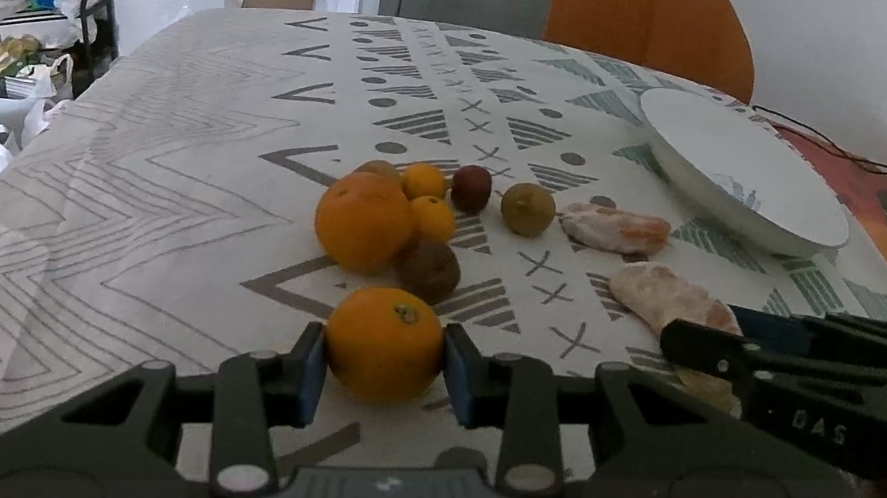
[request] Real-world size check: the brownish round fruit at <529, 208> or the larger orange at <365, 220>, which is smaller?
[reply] the brownish round fruit
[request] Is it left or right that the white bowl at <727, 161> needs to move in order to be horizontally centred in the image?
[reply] left
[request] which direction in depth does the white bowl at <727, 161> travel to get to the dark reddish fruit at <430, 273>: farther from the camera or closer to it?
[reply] closer
